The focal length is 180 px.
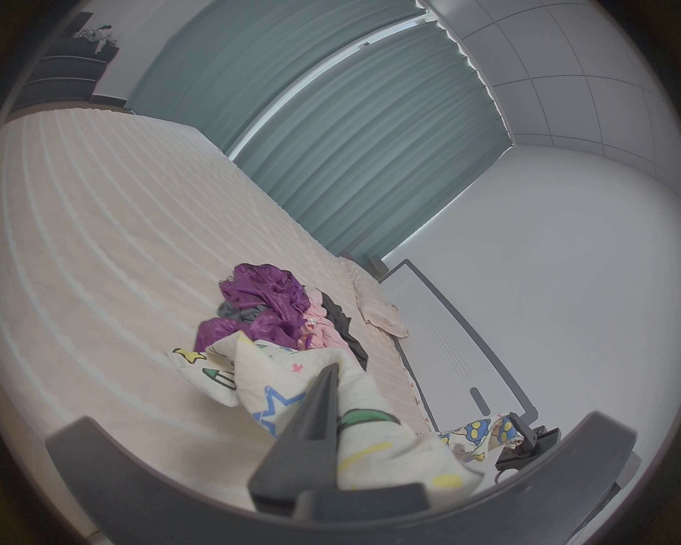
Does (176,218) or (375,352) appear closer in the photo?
(176,218)

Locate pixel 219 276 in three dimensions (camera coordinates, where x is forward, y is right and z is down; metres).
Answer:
(0.398, -0.290, 0.012)

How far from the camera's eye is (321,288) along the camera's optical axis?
84.3cm

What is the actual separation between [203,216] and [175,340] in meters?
0.408

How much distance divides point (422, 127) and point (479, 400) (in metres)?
2.065

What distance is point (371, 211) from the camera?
1722 mm

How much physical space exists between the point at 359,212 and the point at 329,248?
0.472 meters

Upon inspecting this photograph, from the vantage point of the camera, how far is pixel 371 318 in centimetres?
101.1

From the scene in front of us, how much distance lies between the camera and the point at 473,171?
1.554 meters

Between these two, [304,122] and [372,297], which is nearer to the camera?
[372,297]

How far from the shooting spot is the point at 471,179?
1.599 metres

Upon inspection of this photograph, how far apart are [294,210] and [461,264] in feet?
4.814

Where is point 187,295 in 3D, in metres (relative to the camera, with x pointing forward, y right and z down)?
(0.294, -0.297, 0.046)

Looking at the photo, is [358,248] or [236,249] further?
[358,248]

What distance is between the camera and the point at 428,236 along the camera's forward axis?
5.403 feet

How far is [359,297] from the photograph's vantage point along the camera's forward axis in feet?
3.582

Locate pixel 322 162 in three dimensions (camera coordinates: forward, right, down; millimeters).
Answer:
(1440, -145, -945)

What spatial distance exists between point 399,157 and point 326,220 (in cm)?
90.1

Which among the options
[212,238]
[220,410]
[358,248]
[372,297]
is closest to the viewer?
[220,410]

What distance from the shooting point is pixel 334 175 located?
151.0 centimetres

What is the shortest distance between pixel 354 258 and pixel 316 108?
1.466 meters

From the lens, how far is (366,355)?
570 millimetres

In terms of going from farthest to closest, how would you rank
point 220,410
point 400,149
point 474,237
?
point 400,149
point 474,237
point 220,410
